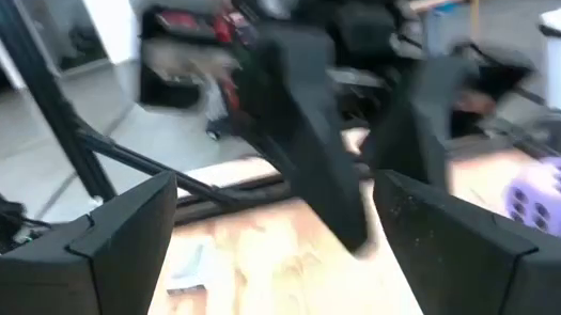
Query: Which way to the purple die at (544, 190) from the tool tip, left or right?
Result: Right
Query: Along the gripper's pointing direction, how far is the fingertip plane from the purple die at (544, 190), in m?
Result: About 0.239 m
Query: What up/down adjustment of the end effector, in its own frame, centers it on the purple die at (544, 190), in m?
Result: Down by 0.148 m
